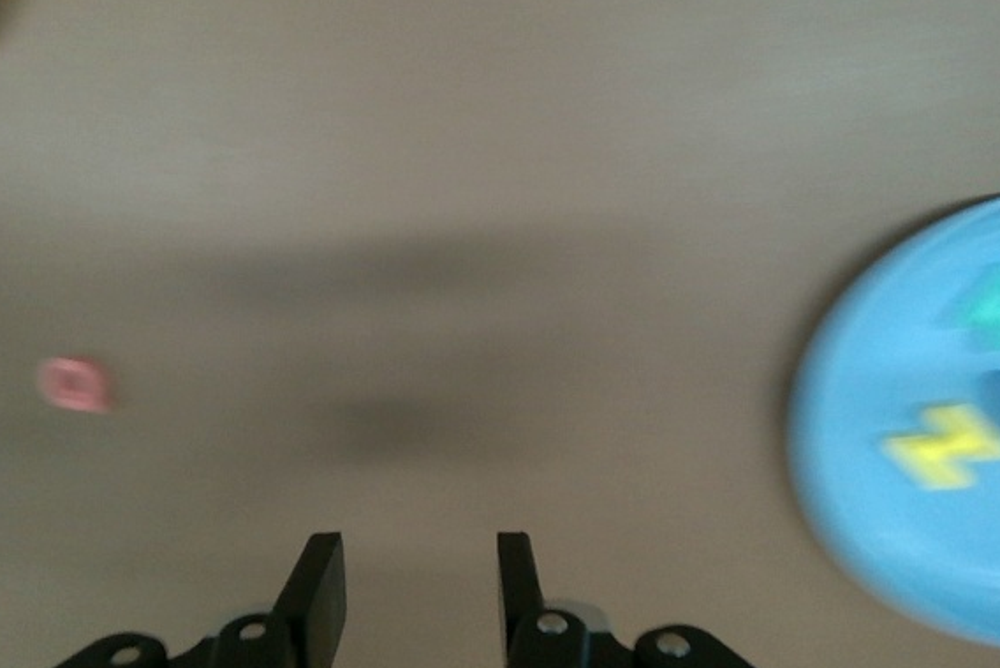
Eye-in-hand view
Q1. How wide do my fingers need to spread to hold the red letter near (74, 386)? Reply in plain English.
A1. Looks like 34 mm.

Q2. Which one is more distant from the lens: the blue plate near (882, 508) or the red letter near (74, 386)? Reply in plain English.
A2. Looks like the red letter.

